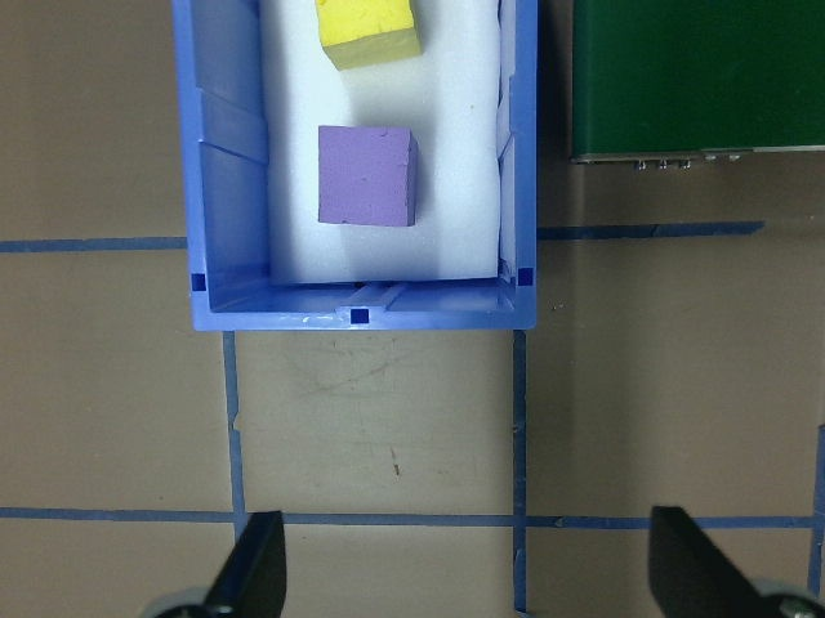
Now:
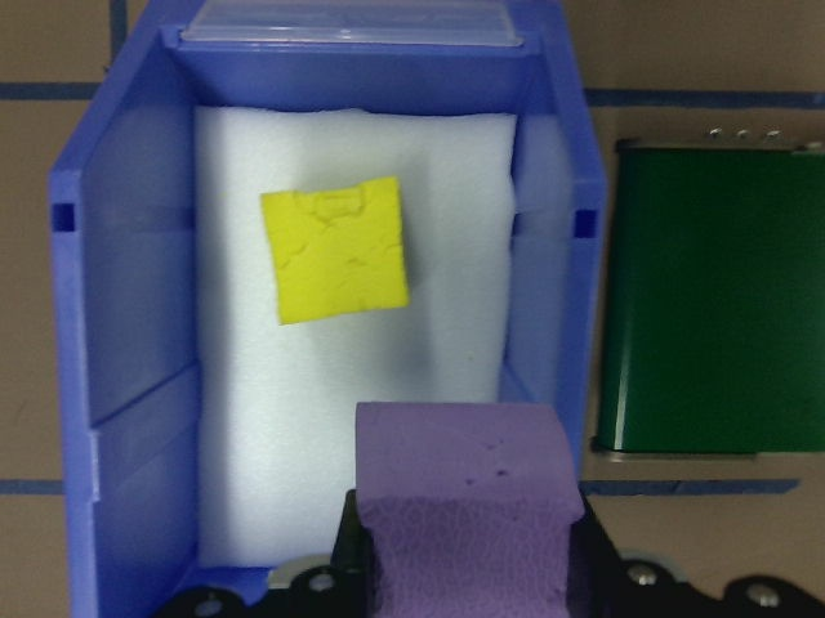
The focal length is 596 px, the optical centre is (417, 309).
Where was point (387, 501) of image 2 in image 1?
moved
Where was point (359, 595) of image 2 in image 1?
on the gripper
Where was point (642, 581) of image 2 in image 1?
on the gripper
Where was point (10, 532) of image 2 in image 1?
[164, 267]
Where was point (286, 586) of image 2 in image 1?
on the gripper
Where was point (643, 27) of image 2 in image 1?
out of view
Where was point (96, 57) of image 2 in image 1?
out of view
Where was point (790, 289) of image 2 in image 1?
out of view
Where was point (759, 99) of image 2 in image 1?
out of view
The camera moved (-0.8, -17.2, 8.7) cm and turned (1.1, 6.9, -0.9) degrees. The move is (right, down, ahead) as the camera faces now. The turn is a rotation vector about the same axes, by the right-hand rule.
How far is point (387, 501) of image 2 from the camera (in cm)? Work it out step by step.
Match in image 1: it moved, so can't triangulate
Depth ≈ 13.1 cm
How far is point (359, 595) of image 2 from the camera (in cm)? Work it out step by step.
Match in image 1: it moves with the camera, so can't triangulate
Depth ≈ 10.9 cm
